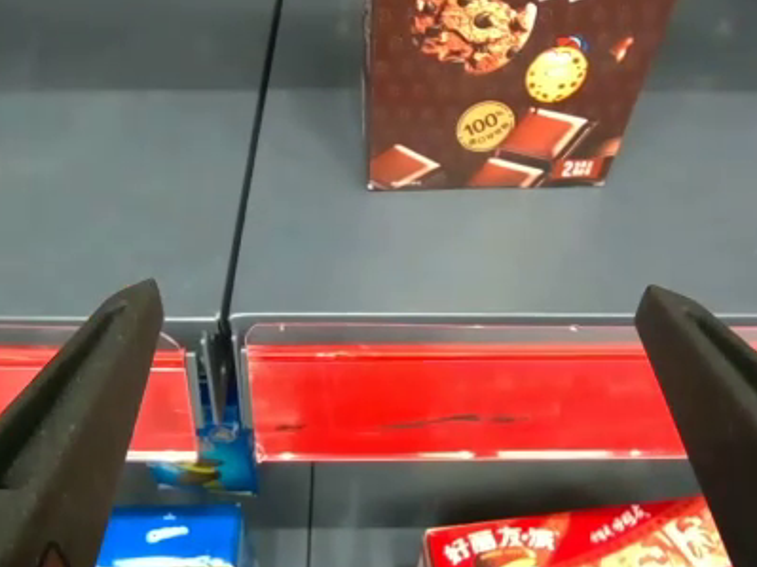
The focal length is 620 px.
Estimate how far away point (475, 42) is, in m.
0.191
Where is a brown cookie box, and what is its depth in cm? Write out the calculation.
Pixel: (507, 59)
Opposite edges: (365, 85), (642, 85)
Size in the image = 642 - 365 = 277 px
True size ≈ 9.2 cm
Distance from the camera = focal length × true size / size in the image = 620 × 9.2 / 277 = 20.6 cm
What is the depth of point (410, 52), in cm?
19.2
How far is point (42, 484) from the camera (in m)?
0.075
